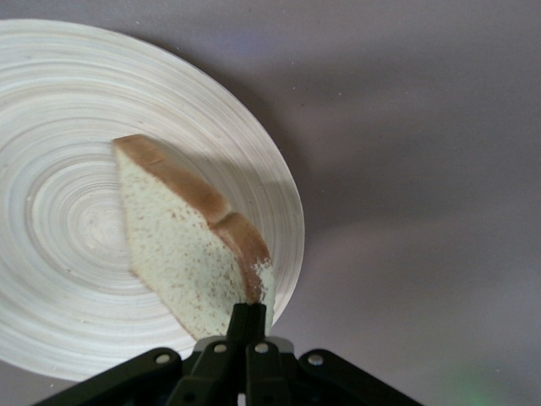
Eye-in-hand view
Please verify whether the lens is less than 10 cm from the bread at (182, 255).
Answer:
nope
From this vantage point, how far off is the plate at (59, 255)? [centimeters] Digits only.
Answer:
26.6
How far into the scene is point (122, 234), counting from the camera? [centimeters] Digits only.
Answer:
26.2
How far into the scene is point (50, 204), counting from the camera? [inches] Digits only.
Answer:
9.7
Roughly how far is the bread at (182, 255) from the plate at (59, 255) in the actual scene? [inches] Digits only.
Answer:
5.7
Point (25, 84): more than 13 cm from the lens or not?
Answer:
yep
